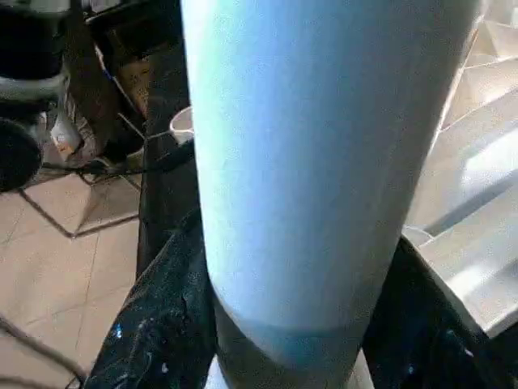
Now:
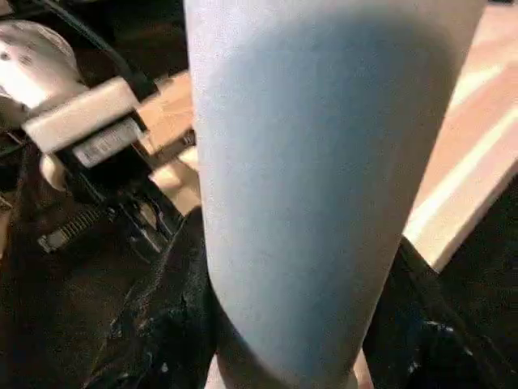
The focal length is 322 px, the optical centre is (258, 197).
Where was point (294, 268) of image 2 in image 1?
moved
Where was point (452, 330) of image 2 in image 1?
on the gripper
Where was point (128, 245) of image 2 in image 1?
hidden
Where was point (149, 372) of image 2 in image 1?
on the gripper
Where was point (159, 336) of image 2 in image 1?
on the gripper
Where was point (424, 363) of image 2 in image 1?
on the gripper
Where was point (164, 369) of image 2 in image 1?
on the gripper
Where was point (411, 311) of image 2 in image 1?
on the gripper
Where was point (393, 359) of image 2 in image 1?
on the gripper
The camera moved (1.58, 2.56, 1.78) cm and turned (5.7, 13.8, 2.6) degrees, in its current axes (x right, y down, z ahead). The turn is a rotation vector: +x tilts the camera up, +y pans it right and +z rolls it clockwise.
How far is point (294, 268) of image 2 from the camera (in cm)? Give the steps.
Same point in image 1: it moved, so can't triangulate
Depth ≈ 5.7 cm
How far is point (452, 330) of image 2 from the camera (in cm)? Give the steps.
Same point in image 1: it moves with the camera, so can't triangulate
Depth ≈ 5.7 cm
